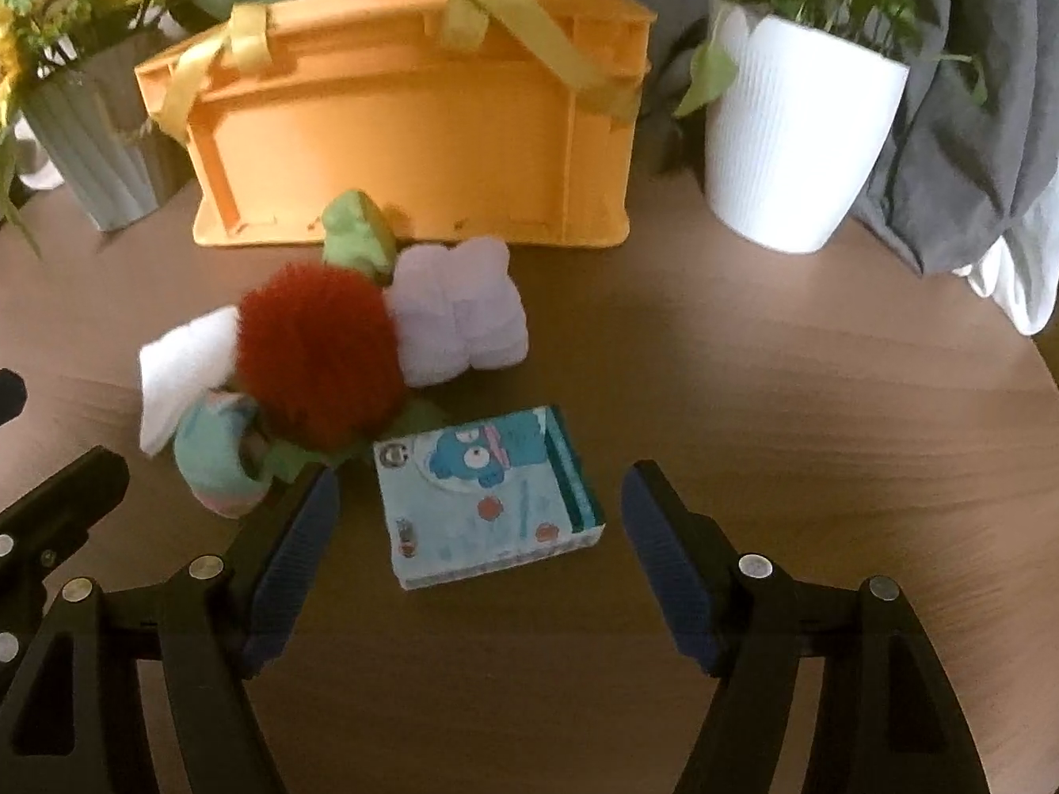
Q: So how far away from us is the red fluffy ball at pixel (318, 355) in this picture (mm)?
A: ~167 millimetres.
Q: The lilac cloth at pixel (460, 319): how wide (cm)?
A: ~4.8 centimetres.
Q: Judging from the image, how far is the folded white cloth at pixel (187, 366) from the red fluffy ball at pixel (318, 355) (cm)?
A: ~11.6 centimetres.
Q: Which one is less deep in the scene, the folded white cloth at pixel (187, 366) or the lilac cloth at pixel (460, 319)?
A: The lilac cloth.
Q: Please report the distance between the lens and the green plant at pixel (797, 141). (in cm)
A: ~22.5 centimetres.
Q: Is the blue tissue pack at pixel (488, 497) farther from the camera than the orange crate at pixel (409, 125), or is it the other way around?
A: The orange crate.
